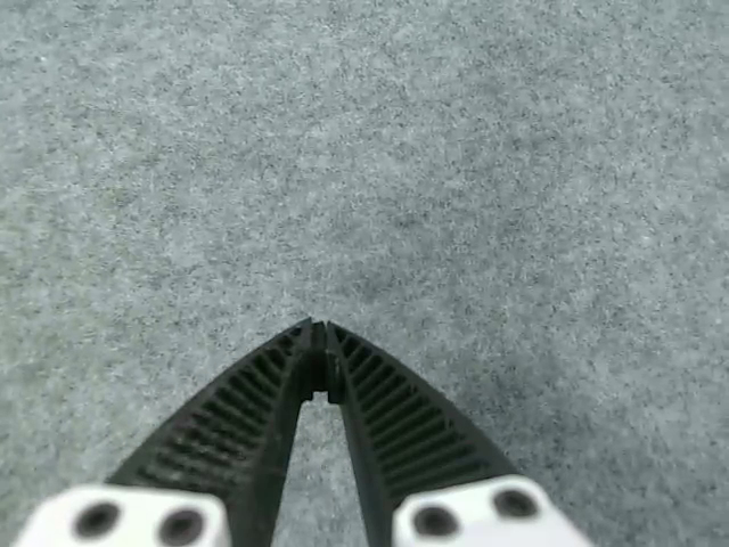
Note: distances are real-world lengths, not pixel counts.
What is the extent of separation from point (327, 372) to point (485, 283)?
0.087 meters

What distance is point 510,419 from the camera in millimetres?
174

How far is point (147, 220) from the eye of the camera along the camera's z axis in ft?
0.640

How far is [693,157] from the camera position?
8.14 inches

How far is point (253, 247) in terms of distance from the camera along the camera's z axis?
192mm

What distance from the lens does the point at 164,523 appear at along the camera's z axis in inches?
2.83

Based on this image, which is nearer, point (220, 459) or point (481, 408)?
point (220, 459)

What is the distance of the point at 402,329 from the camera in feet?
0.603

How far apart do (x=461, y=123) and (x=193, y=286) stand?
123 mm

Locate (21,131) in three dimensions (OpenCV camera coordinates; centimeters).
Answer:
(-13.3, -5.3, 20.5)

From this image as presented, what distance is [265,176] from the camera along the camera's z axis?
7.93 inches

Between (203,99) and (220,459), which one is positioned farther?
(203,99)

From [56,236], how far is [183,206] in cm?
4.7

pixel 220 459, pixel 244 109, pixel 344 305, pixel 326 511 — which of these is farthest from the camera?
pixel 244 109

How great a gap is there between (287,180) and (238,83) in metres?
0.049

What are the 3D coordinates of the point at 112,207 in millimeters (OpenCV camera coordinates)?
(-93, -22, 197)

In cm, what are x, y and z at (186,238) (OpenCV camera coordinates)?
(-6.4, -1.0, 19.3)

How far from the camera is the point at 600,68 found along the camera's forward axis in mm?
219

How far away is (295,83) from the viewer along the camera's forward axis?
8.43 inches

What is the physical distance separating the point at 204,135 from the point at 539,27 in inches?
5.88

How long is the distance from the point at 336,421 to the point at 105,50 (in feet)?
0.584

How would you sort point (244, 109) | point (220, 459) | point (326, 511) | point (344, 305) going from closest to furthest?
point (220, 459)
point (326, 511)
point (344, 305)
point (244, 109)

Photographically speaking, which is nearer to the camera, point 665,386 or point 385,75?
point 665,386
